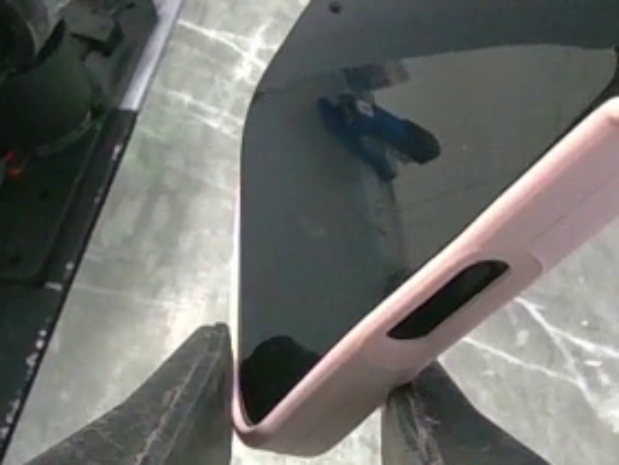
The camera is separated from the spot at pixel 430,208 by 11.3 centimetres.
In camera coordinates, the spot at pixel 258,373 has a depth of 13.4 centimetres.
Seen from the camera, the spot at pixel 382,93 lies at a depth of 12.8 centimetres.
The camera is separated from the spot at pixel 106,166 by 51.0 centimetres.
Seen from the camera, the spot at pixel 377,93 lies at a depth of 12.8 centimetres.
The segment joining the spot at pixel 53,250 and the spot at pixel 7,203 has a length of 3.8 centimetres.
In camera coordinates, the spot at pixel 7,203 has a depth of 49.2 centimetres.
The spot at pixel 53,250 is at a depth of 47.8 centimetres.
